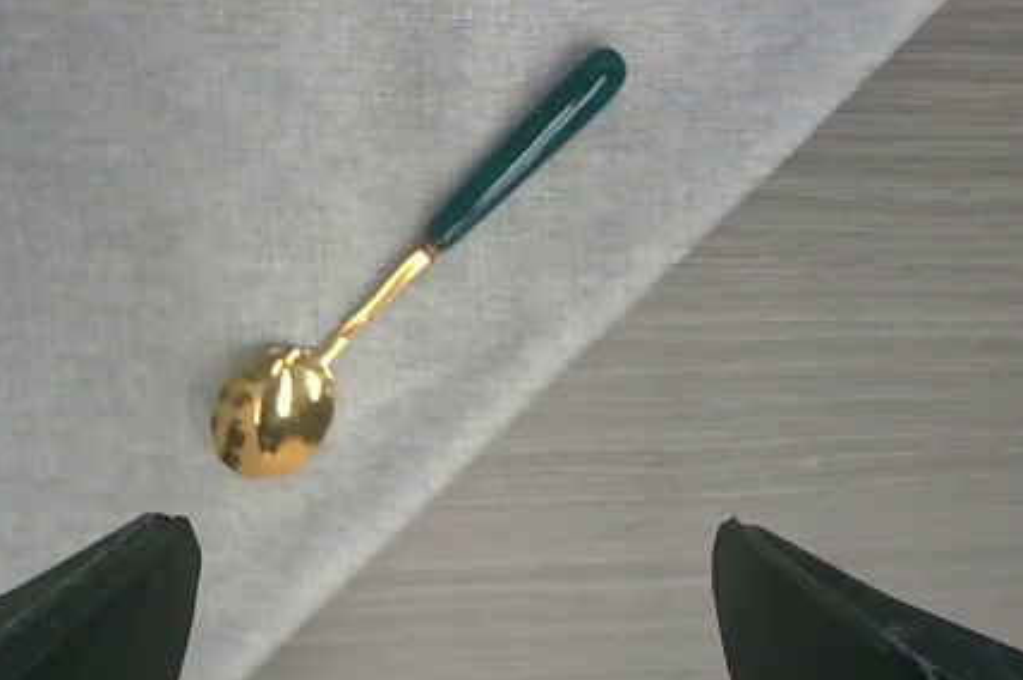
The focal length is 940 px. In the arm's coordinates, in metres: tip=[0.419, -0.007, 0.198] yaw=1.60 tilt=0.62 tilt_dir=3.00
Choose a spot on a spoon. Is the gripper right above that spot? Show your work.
Spoon: pixel (271, 415)
Where the gripper would land: (394, 333)
Offset right in the picture ≈ -0.042 m
Offset up in the picture ≈ -0.022 m
Picture right, in the arm's axes = (cos(yaw), sin(yaw)) = (cos(1.60), sin(1.60)) = (-0.029, 1.000)
Picture up, in the arm's axes = (-sin(yaw), cos(yaw)) = (-1.000, -0.029)
Move = offset right × picture right + offset up × picture up = -0.042 × (-0.029, 1.000) + (-0.022) × (-1.000, -0.029) = (0.023, -0.041) m
New position = tip + move = (0.419, -0.007) + (0.023, -0.041) = (0.442, -0.048) m
Length of the move = √(0.023² + (-0.041)²) = 0.047 m
Lined up (within 0.02 m)? 0.047 ≥ 0.02, so no
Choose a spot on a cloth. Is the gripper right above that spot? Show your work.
Cloth: pixel (132, 104)
Where the gripper would land: (394, 333)
Offset right in the picture ≈ -0.081 m
Offset up in the picture ≈ 0.075 m
Picture right, in the arm's axes = (cos(yaw), sin(yaw)) = (cos(1.60), sin(1.60)) = (-0.029, 1.000)
Picture up, in the arm's axes = (-sin(yaw), cos(yaw)) = (-1.000, -0.029)
Move = offset right × picture right + offset up × picture up = -0.081 × (-0.029, 1.000) + 0.075 × (-1.000, -0.029) = (-0.073, -0.083) m
New position = tip + move = (0.419, -0.007) + (-0.073, -0.083) = (0.346, -0.090) m
Length of the move = √((-0.073)² + (-0.083)²) = 0.111 m
Lined up (within 0.02 m)? 0.111 ≥ 0.02, so no
